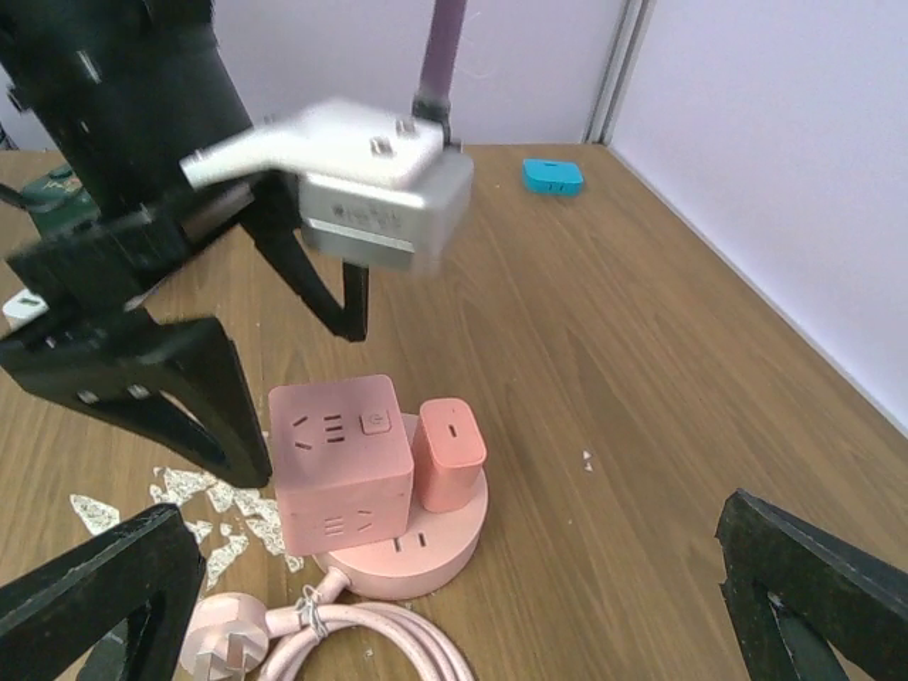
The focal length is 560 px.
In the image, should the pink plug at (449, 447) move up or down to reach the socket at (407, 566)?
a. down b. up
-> a. down
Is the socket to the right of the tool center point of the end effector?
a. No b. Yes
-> a. No
